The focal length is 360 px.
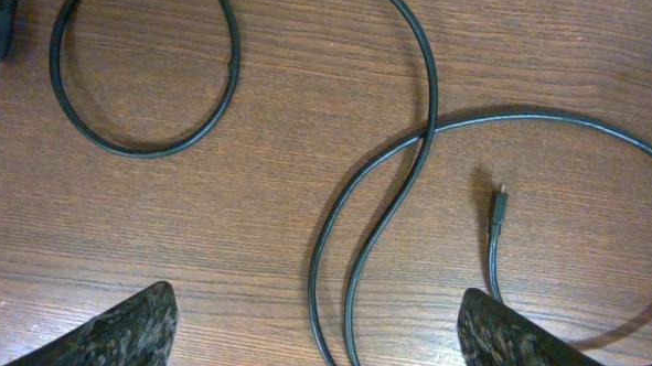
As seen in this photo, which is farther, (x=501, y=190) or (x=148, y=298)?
(x=501, y=190)

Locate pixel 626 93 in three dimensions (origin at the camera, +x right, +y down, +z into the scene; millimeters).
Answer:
(199, -60, 235)

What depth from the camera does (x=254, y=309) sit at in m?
0.238

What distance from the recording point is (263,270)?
23.8 cm

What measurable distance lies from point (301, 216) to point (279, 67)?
3.94 inches

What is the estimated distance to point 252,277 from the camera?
238mm

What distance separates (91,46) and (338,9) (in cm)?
16.9

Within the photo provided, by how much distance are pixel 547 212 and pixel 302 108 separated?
17.6cm

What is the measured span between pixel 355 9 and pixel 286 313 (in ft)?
0.681

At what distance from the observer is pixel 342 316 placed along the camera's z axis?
0.237 metres

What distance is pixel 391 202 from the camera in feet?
0.776

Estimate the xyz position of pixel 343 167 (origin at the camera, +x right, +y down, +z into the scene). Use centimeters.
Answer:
(1.2, -1.1, 23.7)

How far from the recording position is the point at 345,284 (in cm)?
23.7

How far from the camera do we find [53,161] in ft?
0.784

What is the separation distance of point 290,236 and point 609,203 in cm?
21.2

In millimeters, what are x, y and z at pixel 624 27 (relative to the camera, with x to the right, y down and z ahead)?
(199, -104, 235)

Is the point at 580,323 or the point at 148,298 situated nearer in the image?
the point at 148,298

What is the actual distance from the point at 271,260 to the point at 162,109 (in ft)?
0.409

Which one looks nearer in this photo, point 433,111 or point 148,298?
point 148,298

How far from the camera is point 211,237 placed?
23.8 centimetres

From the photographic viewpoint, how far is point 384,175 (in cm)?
23.6
